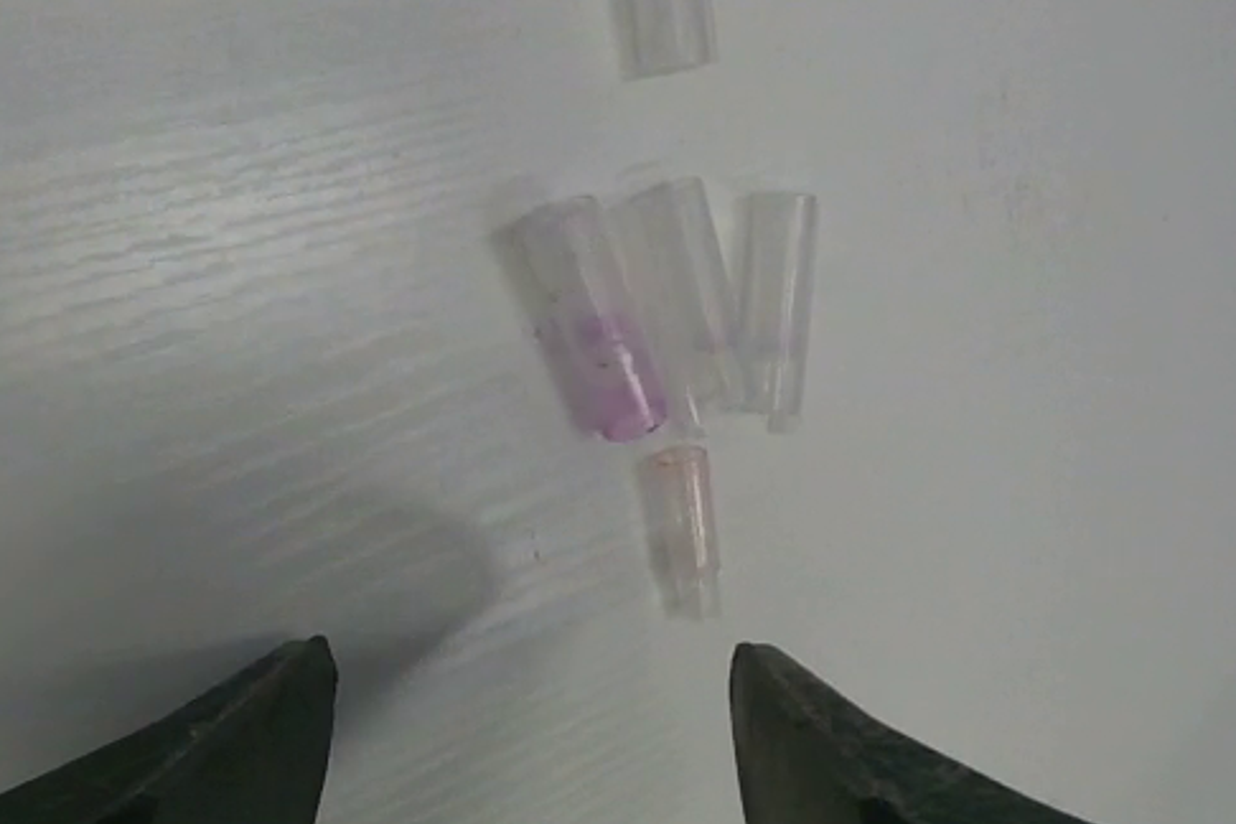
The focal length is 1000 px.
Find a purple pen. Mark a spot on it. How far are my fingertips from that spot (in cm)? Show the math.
Where the fingertips would meet: pixel (529, 659), depth ≈ 14.9 cm
Purple pen: pixel (565, 242), depth ≈ 15.5 cm
Forward = object depth - fingertip depth = 15.5 - 14.9 = 0.6 cm
Right of the fingertips ≈ 0.5 cm
Down from the fingertips ≈ -6.4 cm
Distance = sqrt(forward^2 + right^2 + down^2) = sqrt(0.6^2 + 0.5^2 + (-6.4)^2) = 6.4 cm
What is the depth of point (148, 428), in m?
0.13
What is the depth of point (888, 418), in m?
0.21
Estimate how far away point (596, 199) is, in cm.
15.7
